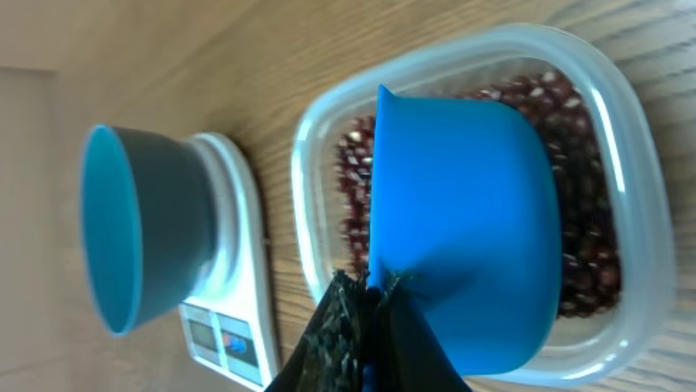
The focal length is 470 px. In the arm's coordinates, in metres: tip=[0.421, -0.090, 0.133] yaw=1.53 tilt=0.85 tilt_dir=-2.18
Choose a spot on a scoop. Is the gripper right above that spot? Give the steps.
Scoop: pixel (465, 211)
Going straight down, the gripper lands at: (569, 229)
Gap right in the picture ~ 0.000 m
Gap up in the picture ~ 0.015 m
Picture right, in the arm's axes = (cos(yaw), sin(yaw)) = (cos(1.53), sin(1.53)) = (0.041, 0.999)
Picture up, in the arm's axes = (-sin(yaw), cos(yaw)) = (-0.999, 0.041)
Move = gap right * picture right + gap up * picture up = 0.000 * (0.041, 0.999) + 0.015 * (-0.999, 0.041) = (-0.015, 0.001) m
New position = tip + move = (0.421, -0.090) + (-0.015, 0.001) = (0.406, -0.089) m
Distance to move = sqrt((-0.015)**2 + 0.001**2) = 0.015 m
Lined up (within 0.02 m)? 0.015 < 0.02, so yes
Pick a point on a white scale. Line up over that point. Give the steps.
White scale: pixel (227, 312)
Going straight down, the gripper lands at: (569, 229)
Gap right in the picture ~ -0.305 m
Gap up in the picture ~ -0.127 m
Picture right, in the arm's axes = (cos(yaw), sin(yaw)) = (cos(1.53), sin(1.53)) = (0.041, 0.999)
Picture up, in the arm's axes = (-sin(yaw), cos(yaw)) = (-0.999, 0.041)
Move = gap right * picture right + gap up * picture up = -0.305 * (0.041, 0.999) + (-0.127) * (-0.999, 0.041) = (0.114, -0.310) m
New position = tip + move = (0.421, -0.090) + (0.114, -0.310) = (0.535, -0.400) m
Distance to move = sqrt(0.114**2 + (-0.310)**2) = 0.330 m
Lined up to begin with (within 0.02 m)? 0.330 >= 0.02, so no
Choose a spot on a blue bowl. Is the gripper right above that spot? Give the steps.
Blue bowl: pixel (147, 199)
Going straight down, the gripper lands at: (569, 229)
Gap right in the picture ~ -0.274 m
Gap up in the picture ~ -0.016 m (measured parallel to the ground, though from here the point appears above the landing spot)
Picture right, in the arm's axes = (cos(yaw), sin(yaw)) = (cos(1.53), sin(1.53)) = (0.041, 0.999)
Picture up, in the arm's axes = (-sin(yaw), cos(yaw)) = (-0.999, 0.041)
Move = gap right * picture right + gap up * picture up = -0.274 * (0.041, 0.999) + (-0.016) * (-0.999, 0.041) = (0.005, -0.274) m
New position = tip + move = (0.421, -0.090) + (0.005, -0.274) = (0.426, -0.364) m
Distance to move = sqrt(0.005**2 + (-0.274)**2) = 0.274 m
Lined up (within 0.02 m)? 0.274 >= 0.02, so no
